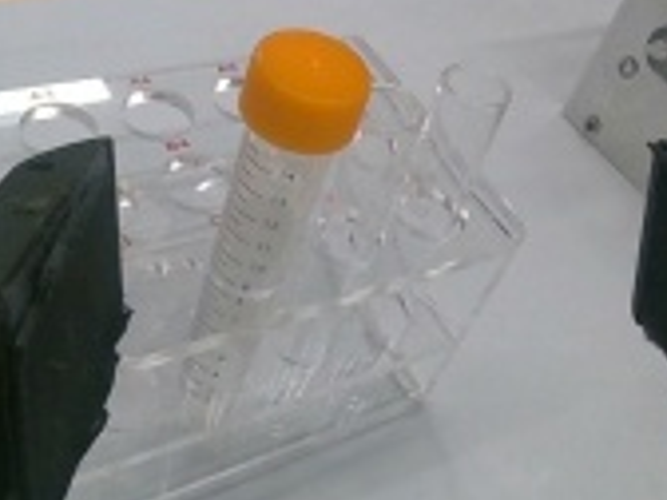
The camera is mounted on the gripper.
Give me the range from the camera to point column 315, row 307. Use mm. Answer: 179
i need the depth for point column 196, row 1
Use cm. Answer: 36.2
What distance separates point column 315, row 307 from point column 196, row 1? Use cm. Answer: 22.5
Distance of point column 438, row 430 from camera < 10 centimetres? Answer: no
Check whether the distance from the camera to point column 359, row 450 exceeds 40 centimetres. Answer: no
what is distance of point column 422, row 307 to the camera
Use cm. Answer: 22.9
